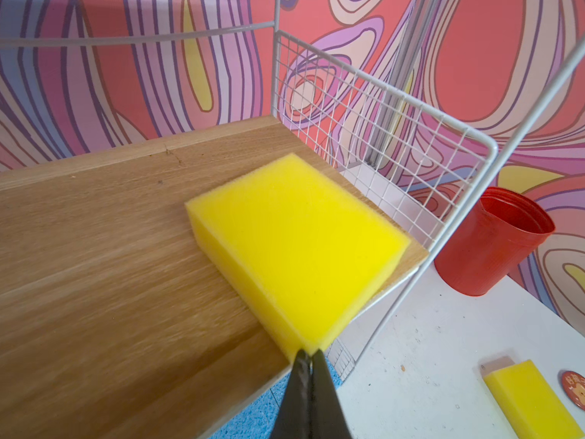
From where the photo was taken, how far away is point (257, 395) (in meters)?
0.106

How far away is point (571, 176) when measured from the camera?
408mm

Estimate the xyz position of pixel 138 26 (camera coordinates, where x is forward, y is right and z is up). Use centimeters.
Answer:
(33.0, -18.8, 22.2)

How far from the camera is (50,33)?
296mm

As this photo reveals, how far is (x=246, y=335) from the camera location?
11.7 cm

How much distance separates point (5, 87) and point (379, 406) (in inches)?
21.79

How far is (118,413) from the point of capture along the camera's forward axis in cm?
9.6

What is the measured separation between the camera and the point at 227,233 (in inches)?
4.57

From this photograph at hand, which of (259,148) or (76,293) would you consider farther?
(259,148)

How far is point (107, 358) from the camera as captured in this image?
10.8 cm

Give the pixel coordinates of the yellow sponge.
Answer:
(296, 249)

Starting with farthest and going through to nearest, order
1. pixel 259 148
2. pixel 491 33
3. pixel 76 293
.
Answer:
1. pixel 491 33
2. pixel 259 148
3. pixel 76 293

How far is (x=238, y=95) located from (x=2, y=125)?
28.9cm

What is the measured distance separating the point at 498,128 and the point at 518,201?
0.156 m

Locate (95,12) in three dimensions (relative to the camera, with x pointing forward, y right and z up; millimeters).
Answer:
(304, -220, 218)

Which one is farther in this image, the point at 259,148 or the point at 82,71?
the point at 82,71

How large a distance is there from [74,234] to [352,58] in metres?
0.553

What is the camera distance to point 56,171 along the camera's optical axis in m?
0.181
